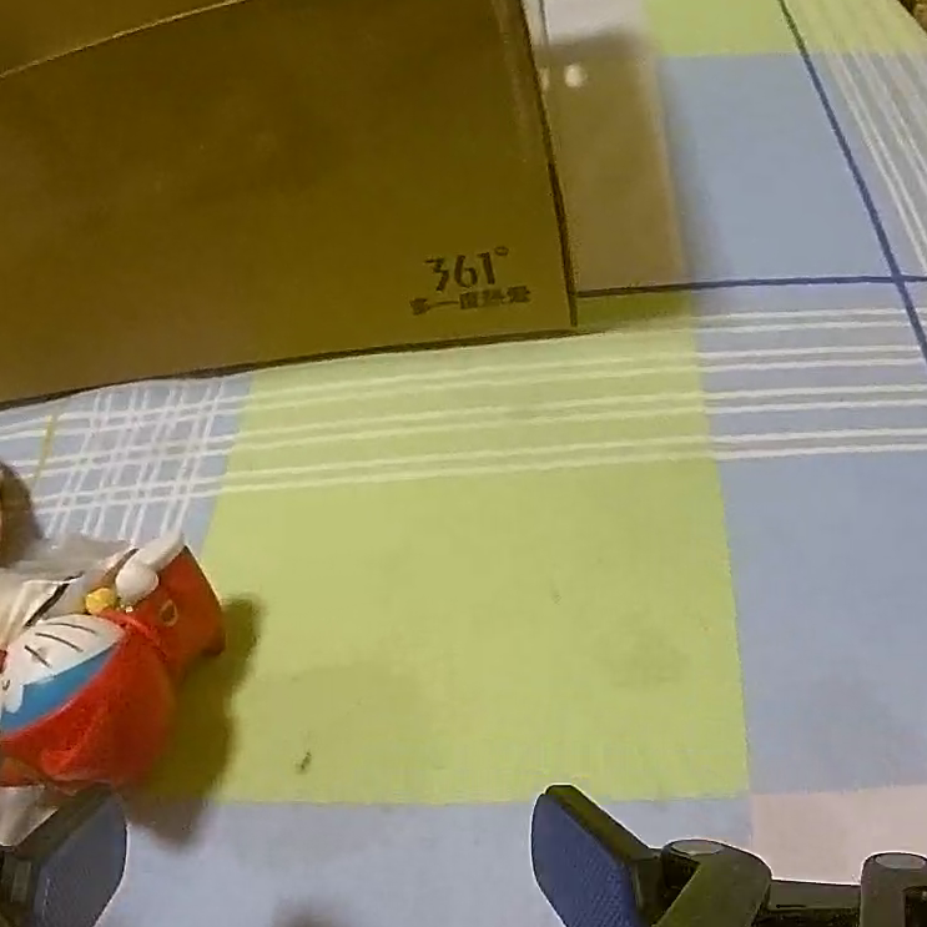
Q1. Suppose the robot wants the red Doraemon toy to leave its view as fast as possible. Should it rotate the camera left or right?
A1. right

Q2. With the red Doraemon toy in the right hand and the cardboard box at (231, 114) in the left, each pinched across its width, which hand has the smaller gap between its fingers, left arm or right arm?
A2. right arm

